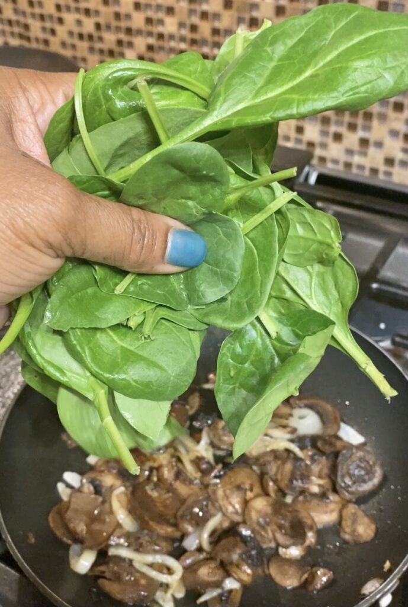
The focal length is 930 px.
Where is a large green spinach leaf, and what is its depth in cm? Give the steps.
Position in the image: (181, 183)
Edge pixels: (122, 194), (228, 175)
Apparent span = sqrt((228 - 122)**2 + (194 - 175)**2) = 108 px
True span ~ 4.4 cm
Distance from the camera = focal length * true span / apparent span = 930 * 4.4 / 108 = 37.9 cm
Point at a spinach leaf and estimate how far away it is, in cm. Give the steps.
Position in the image: (121, 141)
Edge pixels: (54, 169), (204, 110)
Apparent span = sqrt((204 - 54)**2 + (169 - 110)**2) = 161 px
True span ~ 6.8 cm
Distance from the camera = focal length * true span / apparent span = 930 * 6.8 / 161 = 39.3 cm
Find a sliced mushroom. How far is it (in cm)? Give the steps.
Position in the image: (90, 520)
Edge pixels: (72, 491), (105, 545)
Apparent span = sqrt((105 - 72)**2 + (545 - 491)**2) = 63 px
True span ~ 3.7 cm
Distance from the camera = focal length * true span / apparent span = 930 * 3.7 / 63 = 54.6 cm
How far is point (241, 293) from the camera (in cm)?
39.9
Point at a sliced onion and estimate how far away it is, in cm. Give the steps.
Position in the image: (150, 559)
Edge pixels: (109, 548), (182, 576)
Apparent span = sqrt((182 - 109)**2 + (576 - 548)**2) = 78 px
True span ~ 4.5 cm
Distance from the camera = focal length * true span / apparent span = 930 * 4.5 / 78 = 53.7 cm
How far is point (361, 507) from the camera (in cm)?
55.5
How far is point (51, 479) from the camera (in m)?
0.581
